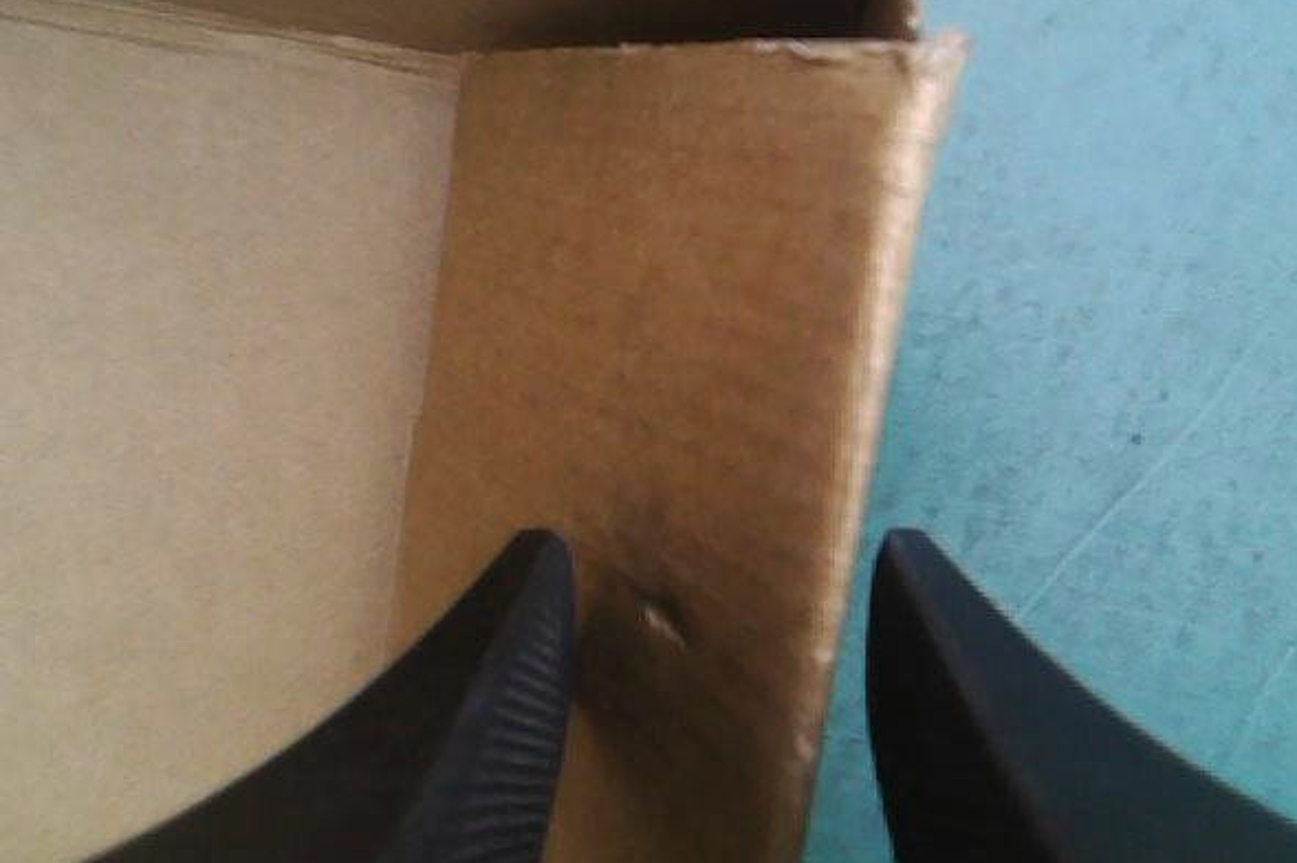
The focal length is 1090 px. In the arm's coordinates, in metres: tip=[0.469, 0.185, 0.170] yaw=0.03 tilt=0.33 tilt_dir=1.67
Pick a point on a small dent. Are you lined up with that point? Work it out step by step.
Small dent: at (657, 619)
Going straight down, the gripper lands at: (714, 609)
Error right in the image ≈ -0.006 m
Error up in the image ≈ 0.000 m
Image right, in the arm's axes = (cos(yaw), sin(yaw)) = (cos(0.03), sin(0.03)) = (1.000, 0.030)
Image up, in the arm's axes = (-sin(yaw), cos(yaw)) = (-0.030, 1.000)
Move = error right × image right + error up × image up = -0.006 × (1.000, 0.030) + 0.000 × (-0.030, 1.000) = (-0.006, 0.000) m
New position = tip + move = (0.469, 0.185) + (-0.006, 0.000) = (0.463, 0.185) m
Length of the move = √((-0.006)² + 0.000²) = 0.006 m
Lined up (within 0.02 m)? 0.006 < 0.02, so yes
